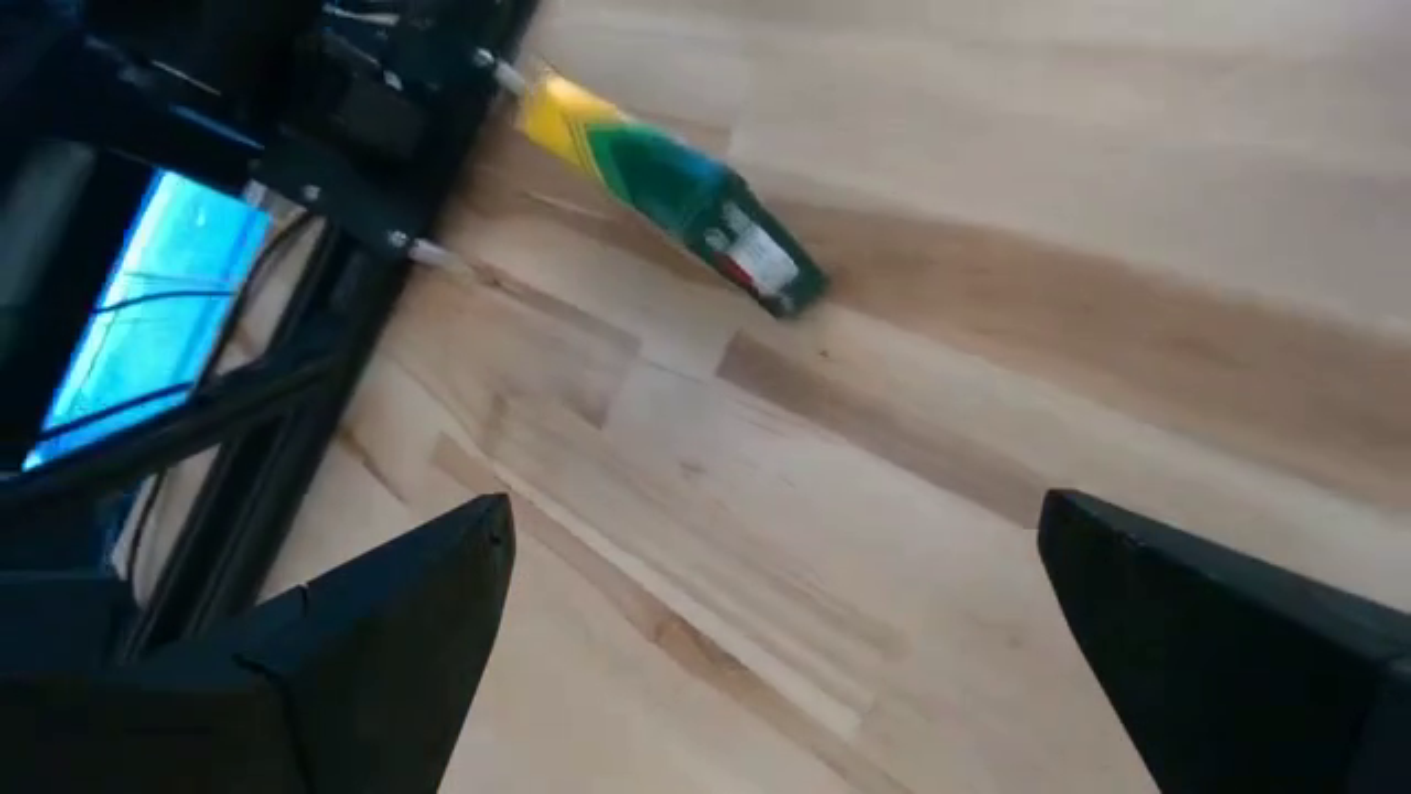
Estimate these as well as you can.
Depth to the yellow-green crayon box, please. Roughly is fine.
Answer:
around 22 cm
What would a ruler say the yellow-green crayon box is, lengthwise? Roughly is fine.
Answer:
around 13 cm
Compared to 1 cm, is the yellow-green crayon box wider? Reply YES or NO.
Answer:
YES
